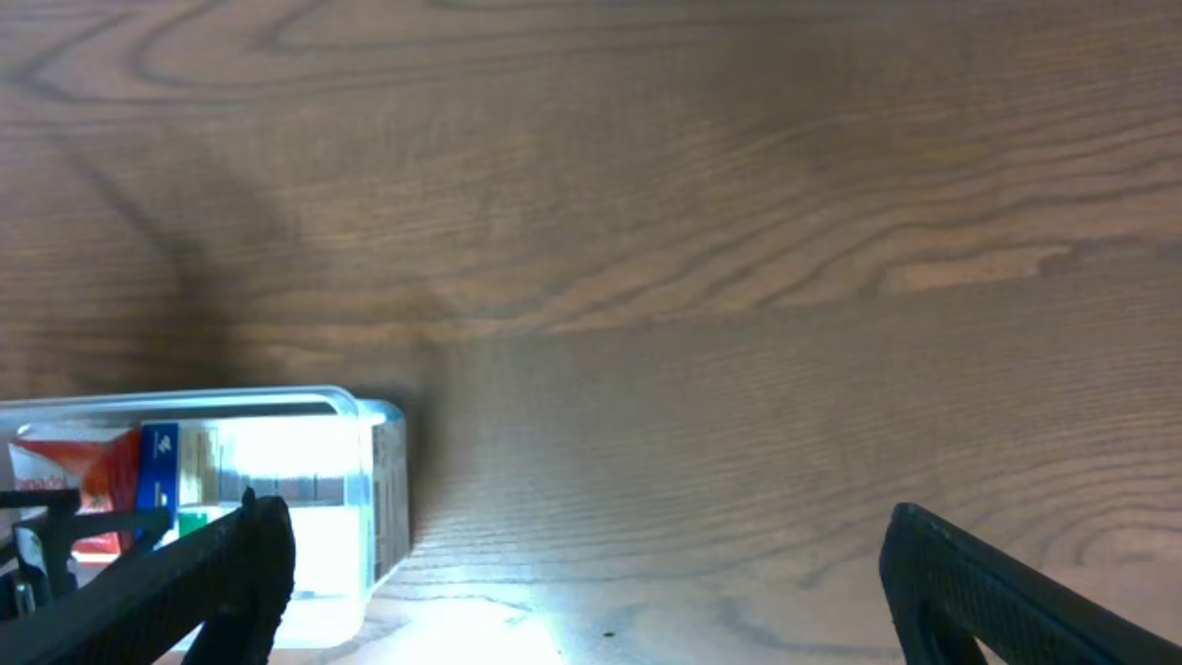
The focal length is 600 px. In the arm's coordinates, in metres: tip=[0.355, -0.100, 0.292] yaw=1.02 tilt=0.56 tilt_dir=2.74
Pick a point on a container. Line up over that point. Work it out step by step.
Container: pixel (305, 444)
Spot straight below the gripper: (628, 443)
Gap right in the image ≈ -0.203 m
Gap up in the image ≈ -0.002 m
Image right, in the arm's axes = (cos(yaw), sin(yaw)) = (cos(1.02), sin(1.02)) = (0.523, 0.852)
Image up, in the arm's axes = (-sin(yaw), cos(yaw)) = (-0.852, 0.523)
Move = gap right × image right + gap up × image up = -0.203 × (0.523, 0.852) + (-0.002) × (-0.852, 0.523) = (-0.104, -0.174) m
New position = tip + move = (0.355, -0.100) + (-0.104, -0.174) = (0.251, -0.274) m
Length of the move = √((-0.104)² + (-0.174)²) = 0.203 m
Already lined up (within 0.02 m)? 0.203 ≥ 0.02, so no
